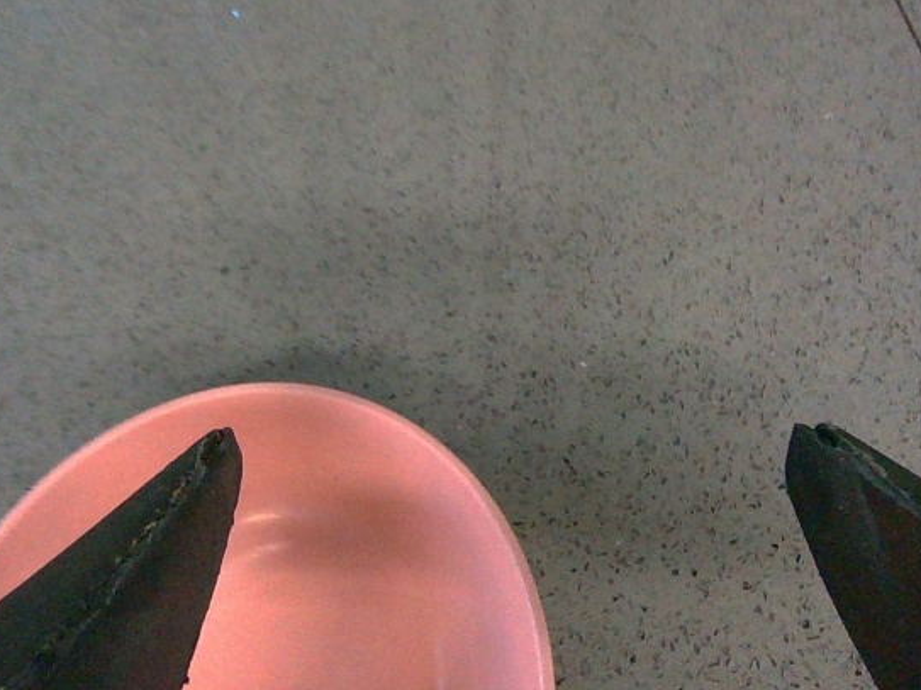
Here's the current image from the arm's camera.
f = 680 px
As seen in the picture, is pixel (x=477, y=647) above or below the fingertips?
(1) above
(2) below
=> 2
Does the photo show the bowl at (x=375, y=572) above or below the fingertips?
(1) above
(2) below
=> 2
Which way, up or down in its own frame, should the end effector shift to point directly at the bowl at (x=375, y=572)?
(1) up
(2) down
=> 2
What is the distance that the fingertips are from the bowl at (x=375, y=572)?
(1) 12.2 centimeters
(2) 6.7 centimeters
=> 1
